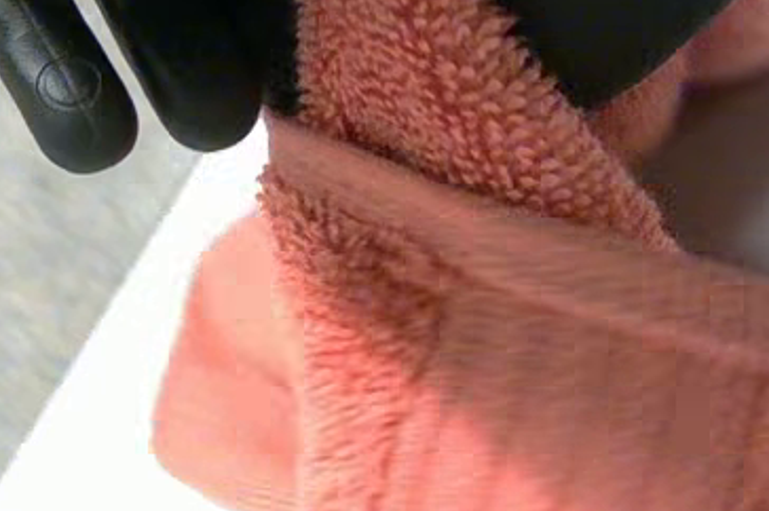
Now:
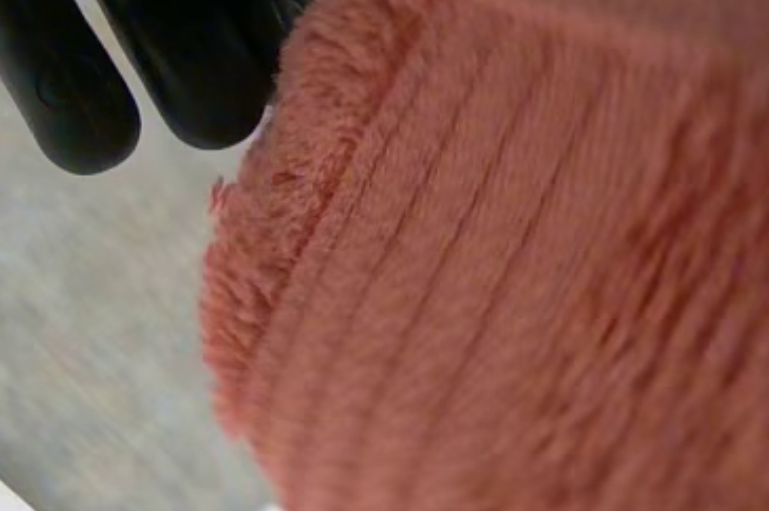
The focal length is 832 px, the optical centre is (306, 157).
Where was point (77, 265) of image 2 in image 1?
out of view
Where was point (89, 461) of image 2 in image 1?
out of view
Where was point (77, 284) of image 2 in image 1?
out of view
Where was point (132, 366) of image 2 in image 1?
out of view
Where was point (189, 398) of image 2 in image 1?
out of view
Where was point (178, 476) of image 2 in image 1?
out of view
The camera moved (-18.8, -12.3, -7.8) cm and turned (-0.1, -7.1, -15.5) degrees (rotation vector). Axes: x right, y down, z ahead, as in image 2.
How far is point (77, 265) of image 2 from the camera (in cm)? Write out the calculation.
Match in image 1: out of view, so can't triangulate
Depth ≈ 69.6 cm
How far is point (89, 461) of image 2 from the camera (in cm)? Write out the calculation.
Match in image 1: out of view, so can't triangulate
Depth ≈ 71.8 cm
